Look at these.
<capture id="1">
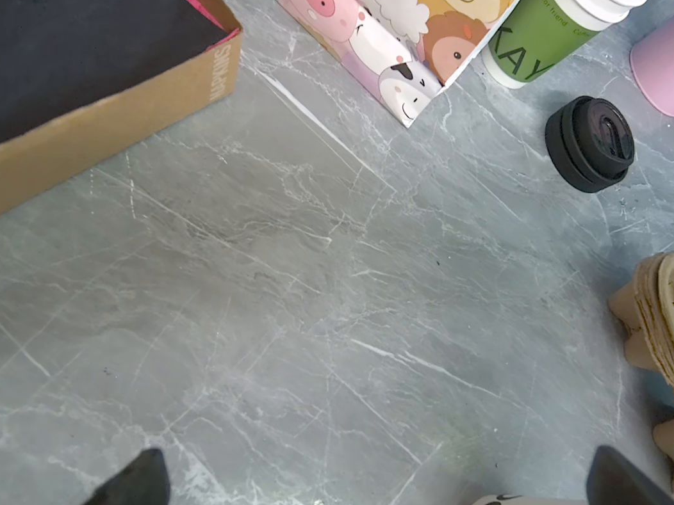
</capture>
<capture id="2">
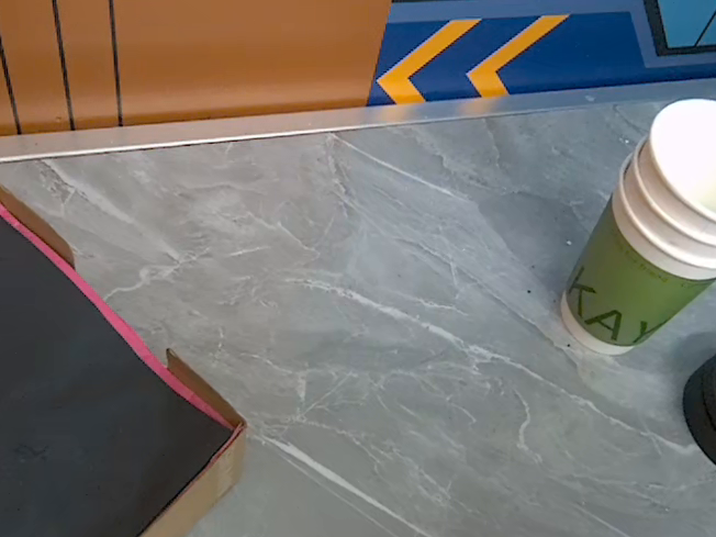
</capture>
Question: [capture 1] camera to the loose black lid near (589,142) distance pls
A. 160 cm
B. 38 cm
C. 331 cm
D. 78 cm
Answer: B. 38 cm

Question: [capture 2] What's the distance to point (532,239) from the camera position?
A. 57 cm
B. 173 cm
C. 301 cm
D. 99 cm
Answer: A. 57 cm

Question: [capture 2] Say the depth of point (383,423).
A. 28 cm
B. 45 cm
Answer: B. 45 cm

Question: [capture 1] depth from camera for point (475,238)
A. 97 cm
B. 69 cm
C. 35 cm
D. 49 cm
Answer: C. 35 cm

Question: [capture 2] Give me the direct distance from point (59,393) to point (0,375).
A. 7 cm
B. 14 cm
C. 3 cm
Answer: C. 3 cm

